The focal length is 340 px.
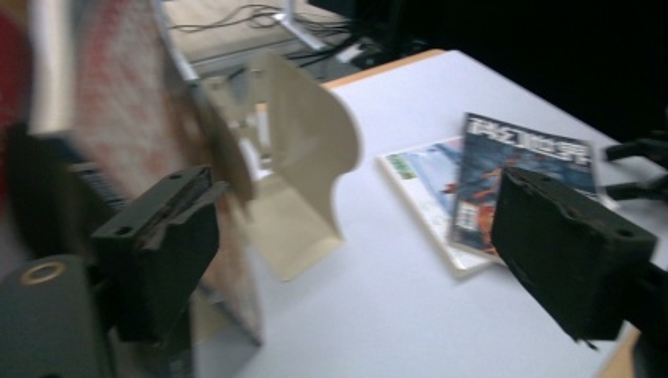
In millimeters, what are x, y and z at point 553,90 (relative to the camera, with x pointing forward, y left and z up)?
(1306, -849, 378)

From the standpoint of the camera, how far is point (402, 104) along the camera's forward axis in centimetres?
58.3

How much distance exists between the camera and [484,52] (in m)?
1.52

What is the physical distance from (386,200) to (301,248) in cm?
12.8

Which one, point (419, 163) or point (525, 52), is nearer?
point (419, 163)

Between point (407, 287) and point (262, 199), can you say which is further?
point (262, 199)

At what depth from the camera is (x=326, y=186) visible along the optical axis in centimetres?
36.2

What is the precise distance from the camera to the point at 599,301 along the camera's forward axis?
65mm

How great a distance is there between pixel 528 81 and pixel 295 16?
1588mm

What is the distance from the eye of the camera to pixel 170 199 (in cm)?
7.4

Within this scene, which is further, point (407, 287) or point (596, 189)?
point (596, 189)

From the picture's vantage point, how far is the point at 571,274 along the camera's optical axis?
0.07 metres

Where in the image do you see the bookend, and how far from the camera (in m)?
(311, 158), 0.360 m

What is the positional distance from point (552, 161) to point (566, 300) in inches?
19.11

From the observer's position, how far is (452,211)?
0.40 meters

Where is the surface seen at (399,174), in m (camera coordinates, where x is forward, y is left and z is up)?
(0.445, -0.086, 0.019)

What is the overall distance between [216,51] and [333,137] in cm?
189.2

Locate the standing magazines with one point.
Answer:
[111, 118]

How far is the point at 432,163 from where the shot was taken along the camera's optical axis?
1.527 ft
